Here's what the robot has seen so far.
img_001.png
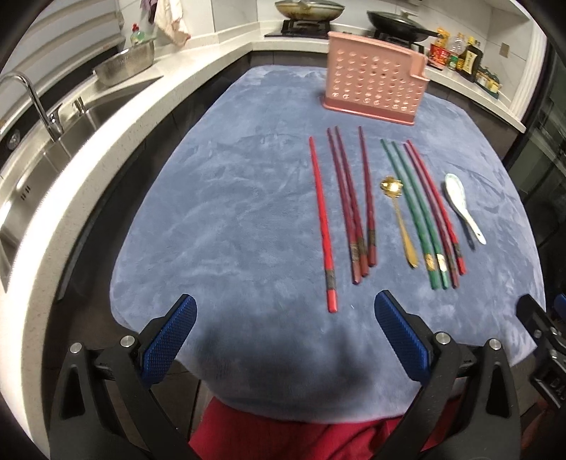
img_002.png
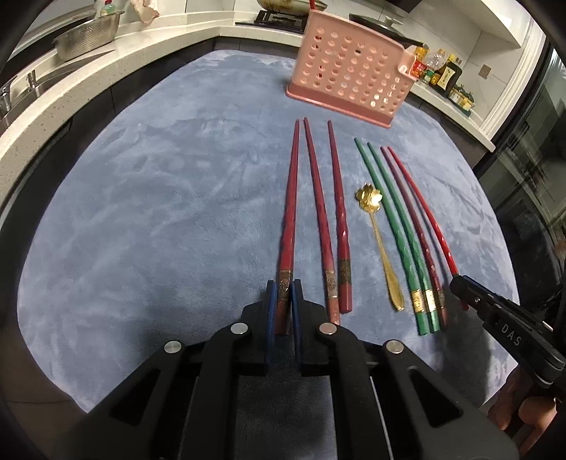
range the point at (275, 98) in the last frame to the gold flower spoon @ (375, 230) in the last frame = 22.9 centimetres
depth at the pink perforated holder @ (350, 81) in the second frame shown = 24.8 centimetres
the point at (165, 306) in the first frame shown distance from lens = 18.5 centimetres
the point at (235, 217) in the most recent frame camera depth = 15.8 centimetres
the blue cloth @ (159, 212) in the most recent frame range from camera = 14.6 centimetres
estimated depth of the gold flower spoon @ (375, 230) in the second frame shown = 18.3 centimetres
